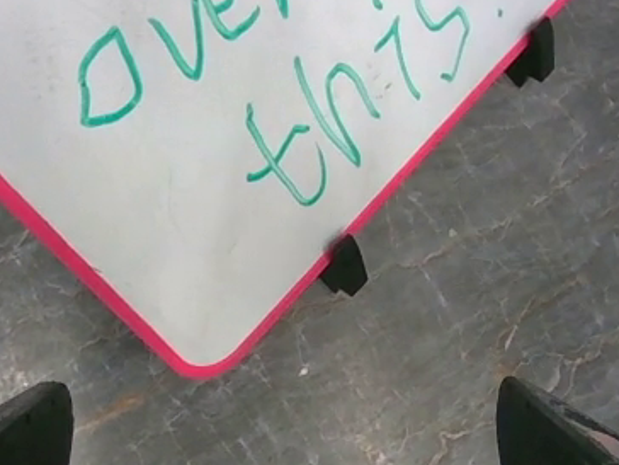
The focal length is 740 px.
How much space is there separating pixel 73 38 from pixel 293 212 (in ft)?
0.39

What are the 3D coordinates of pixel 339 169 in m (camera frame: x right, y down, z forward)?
(0.013, -0.027, 0.325)

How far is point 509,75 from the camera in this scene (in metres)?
0.41

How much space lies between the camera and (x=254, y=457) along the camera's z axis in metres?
0.34

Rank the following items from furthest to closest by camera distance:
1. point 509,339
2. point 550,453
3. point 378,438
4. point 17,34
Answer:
point 509,339
point 378,438
point 17,34
point 550,453

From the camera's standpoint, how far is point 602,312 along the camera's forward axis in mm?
400

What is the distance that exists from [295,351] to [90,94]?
0.17 m

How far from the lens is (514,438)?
0.13m

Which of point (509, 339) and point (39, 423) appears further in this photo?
point (509, 339)

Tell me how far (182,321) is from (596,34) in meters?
0.29

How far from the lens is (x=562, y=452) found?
0.11m

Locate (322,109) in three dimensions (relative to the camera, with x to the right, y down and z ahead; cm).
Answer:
(0.5, -4.9, 30.7)

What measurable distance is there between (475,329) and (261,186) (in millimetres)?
150

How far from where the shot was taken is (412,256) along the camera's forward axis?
0.38m

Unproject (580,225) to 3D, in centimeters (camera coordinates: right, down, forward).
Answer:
(14.7, -0.3, 40.5)

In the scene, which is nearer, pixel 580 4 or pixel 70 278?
pixel 70 278

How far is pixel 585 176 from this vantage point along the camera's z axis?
1.347 ft

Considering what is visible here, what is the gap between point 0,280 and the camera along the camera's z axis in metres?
0.33

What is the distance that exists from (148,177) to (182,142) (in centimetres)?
1.8

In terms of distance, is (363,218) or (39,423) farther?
(363,218)

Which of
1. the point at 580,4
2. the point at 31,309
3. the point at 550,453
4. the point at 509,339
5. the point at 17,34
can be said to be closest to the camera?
the point at 550,453

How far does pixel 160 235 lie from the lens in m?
0.27

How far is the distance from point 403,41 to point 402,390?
16.6cm
